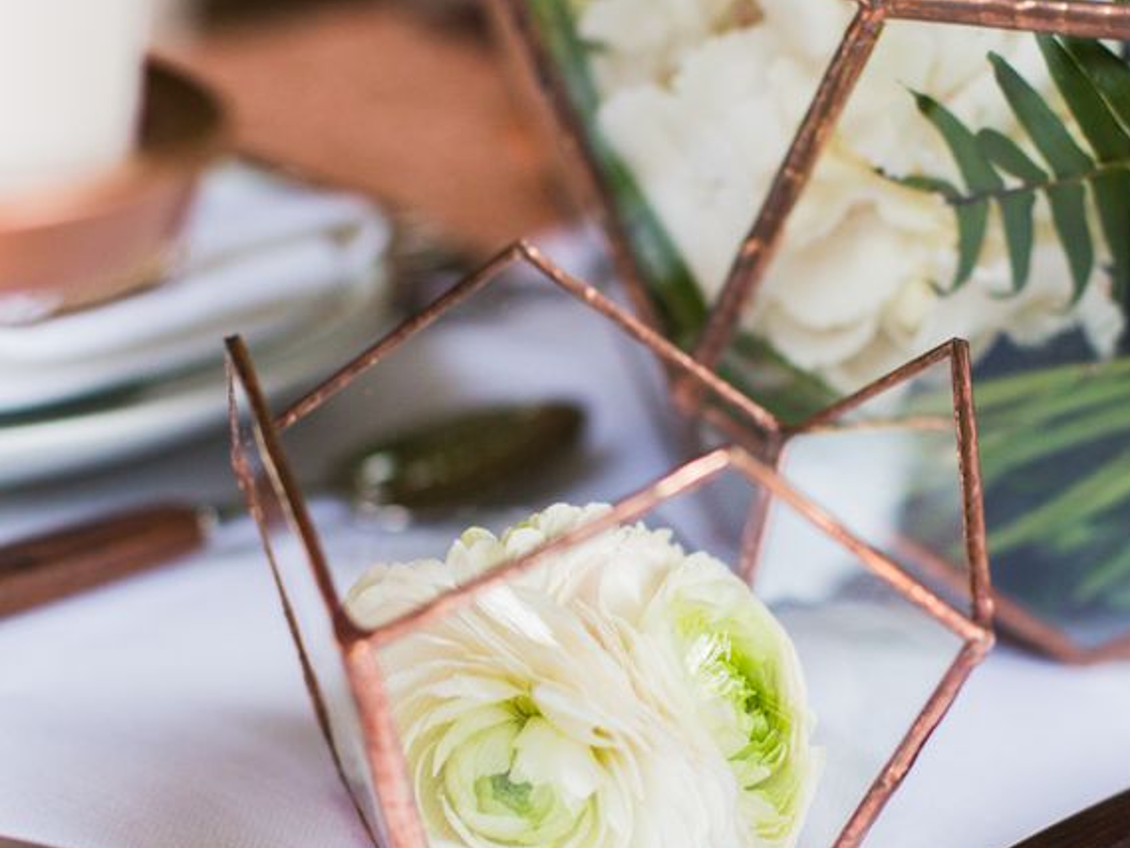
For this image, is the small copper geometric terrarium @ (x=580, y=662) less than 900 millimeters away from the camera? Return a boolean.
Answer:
true
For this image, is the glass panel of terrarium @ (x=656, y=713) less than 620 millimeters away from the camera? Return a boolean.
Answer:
true
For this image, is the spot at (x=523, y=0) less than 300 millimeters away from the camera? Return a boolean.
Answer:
false
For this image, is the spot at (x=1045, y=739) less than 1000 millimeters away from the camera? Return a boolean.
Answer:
true
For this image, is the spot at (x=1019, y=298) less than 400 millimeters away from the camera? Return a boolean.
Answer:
false
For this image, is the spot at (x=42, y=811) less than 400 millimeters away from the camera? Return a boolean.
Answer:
false
